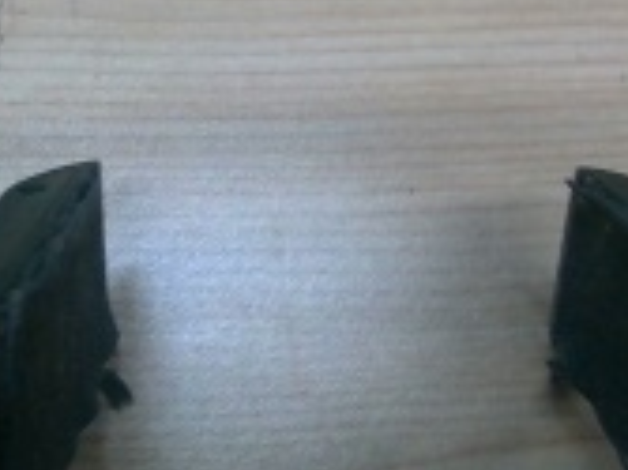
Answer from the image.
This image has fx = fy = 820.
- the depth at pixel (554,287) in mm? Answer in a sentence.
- I'd say 108 mm.
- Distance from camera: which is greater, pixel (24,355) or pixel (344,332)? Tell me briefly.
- pixel (344,332)
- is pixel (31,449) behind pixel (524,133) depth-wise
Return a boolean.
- false
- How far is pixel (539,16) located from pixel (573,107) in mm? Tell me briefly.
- 18 mm
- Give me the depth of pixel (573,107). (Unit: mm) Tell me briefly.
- Somewhere near 126 mm.
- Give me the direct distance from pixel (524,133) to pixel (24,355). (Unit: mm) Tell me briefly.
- About 83 mm.
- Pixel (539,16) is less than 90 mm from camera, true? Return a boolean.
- false
